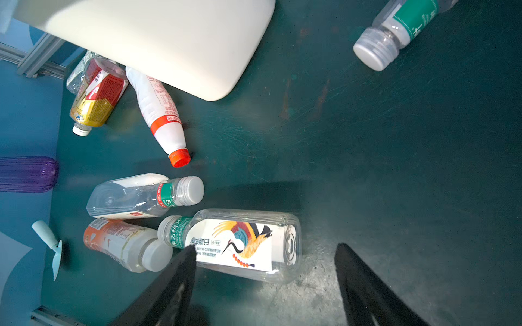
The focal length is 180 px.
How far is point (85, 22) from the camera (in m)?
0.14
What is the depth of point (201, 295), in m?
0.28
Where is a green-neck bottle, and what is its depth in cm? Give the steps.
Position in the image: (141, 194)
Opposite edges: (143, 174), (146, 217)
Size in the image = sqrt((146 - 143)^2 + (217 - 174)^2) = 43 px
Actual size ≈ 6.5 cm
Depth = focal length * actual size / size in the image = 180 * 6.5 / 43 = 27.2 cm
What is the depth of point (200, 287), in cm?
27.9
